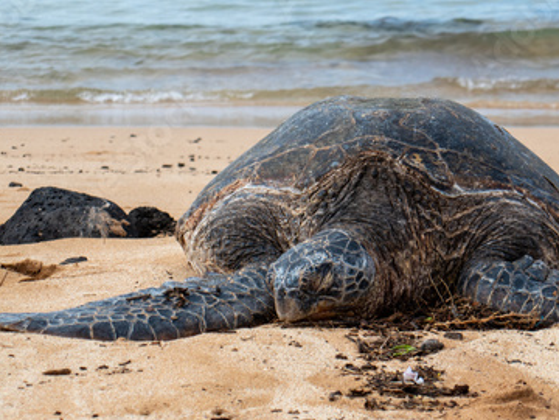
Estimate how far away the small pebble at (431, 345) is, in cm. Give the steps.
Edge pixels: (419, 349), (443, 343)
True span ~ 12.2 cm
Apparent span = sqrt((443 - 419)**2 + (349 - 343)**2) = 25 px
Focal length ~ 780 px
Distance = focal length * true span / apparent span = 780 * 12.2 / 25 = 380.6 cm
